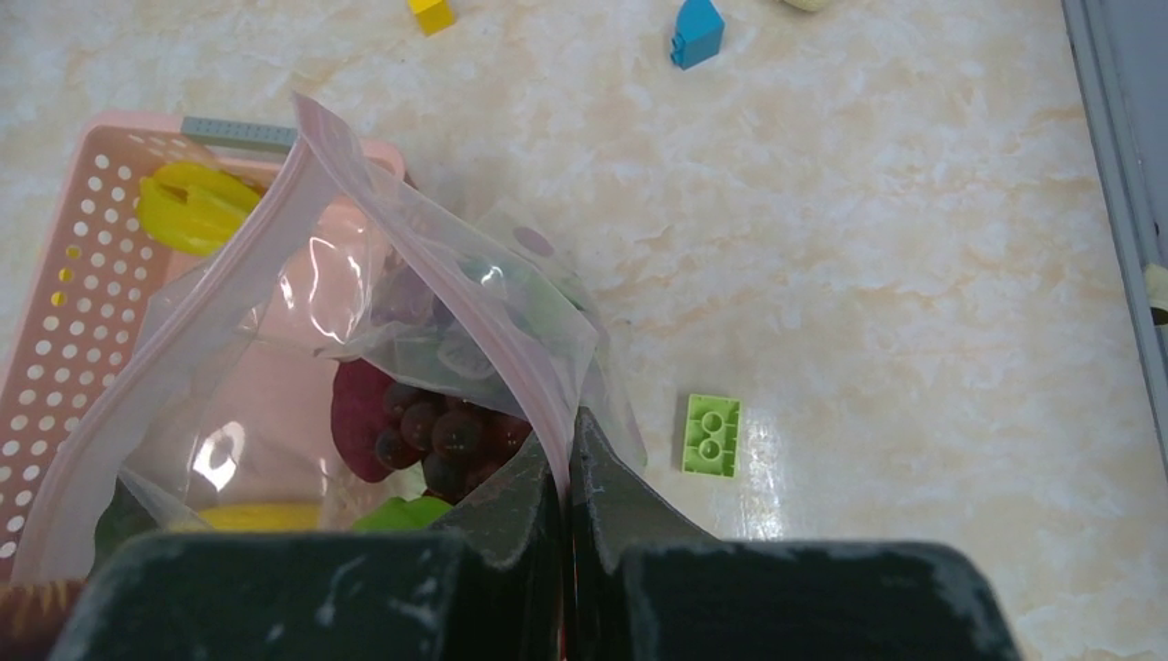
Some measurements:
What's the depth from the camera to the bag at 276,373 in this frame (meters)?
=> 0.396
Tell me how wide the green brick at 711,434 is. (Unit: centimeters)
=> 3.2
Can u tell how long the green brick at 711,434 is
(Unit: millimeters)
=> 47
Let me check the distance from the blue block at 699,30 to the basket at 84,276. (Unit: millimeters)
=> 422
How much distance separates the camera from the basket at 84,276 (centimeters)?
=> 36.7
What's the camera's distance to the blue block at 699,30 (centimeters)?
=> 39.2
